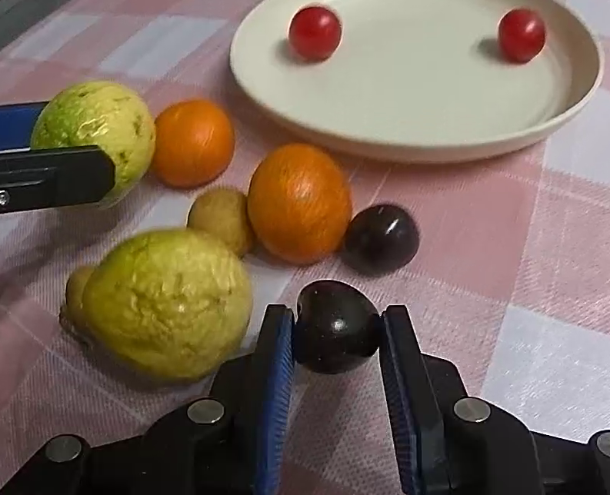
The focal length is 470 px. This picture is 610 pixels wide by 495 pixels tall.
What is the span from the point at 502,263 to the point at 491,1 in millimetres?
203

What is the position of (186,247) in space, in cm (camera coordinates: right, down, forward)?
(-3.3, 0.0, 13.0)

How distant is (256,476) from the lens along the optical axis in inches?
2.72

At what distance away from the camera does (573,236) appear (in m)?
0.164

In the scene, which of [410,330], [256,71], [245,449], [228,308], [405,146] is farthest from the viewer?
[256,71]

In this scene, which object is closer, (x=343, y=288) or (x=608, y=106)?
(x=343, y=288)

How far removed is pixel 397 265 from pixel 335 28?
0.147 m

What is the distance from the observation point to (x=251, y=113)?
0.784ft

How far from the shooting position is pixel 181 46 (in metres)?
0.299

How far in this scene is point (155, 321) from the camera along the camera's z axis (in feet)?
0.397

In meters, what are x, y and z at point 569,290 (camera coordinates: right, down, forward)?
(0.095, 0.017, 0.151)

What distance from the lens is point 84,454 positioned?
0.068 m

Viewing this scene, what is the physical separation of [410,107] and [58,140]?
160 millimetres

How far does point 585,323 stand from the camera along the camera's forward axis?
14.3cm

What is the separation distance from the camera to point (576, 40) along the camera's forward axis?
212 mm

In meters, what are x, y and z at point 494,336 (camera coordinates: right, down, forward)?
(0.063, 0.031, 0.147)

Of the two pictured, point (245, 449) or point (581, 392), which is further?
point (581, 392)

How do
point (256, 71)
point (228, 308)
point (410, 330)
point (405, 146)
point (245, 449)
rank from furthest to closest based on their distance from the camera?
point (256, 71), point (405, 146), point (228, 308), point (410, 330), point (245, 449)

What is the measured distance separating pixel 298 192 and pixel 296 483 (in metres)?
0.092

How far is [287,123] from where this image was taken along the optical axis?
7.62 inches

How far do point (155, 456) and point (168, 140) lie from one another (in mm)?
149

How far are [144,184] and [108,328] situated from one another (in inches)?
4.31

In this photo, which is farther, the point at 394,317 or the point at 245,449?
the point at 394,317
